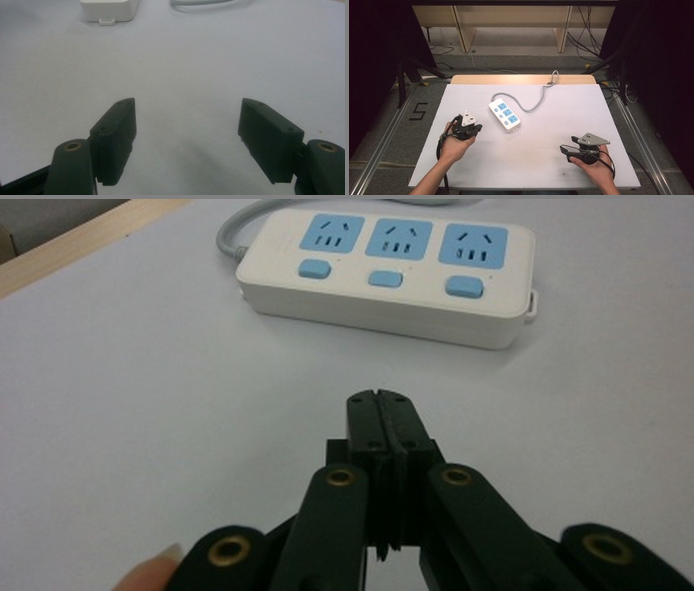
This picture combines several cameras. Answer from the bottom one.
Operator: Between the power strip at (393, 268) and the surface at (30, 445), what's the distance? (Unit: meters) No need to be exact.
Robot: 0.24 meters.
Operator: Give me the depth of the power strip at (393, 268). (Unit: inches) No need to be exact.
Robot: 8 inches.
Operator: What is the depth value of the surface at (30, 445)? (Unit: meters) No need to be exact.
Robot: 0.21 meters.
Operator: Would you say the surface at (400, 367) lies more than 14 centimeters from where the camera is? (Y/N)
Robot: Y.
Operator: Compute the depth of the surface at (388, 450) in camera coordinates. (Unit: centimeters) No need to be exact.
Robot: 8 centimeters.
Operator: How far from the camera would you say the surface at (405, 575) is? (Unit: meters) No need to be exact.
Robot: 0.15 meters.
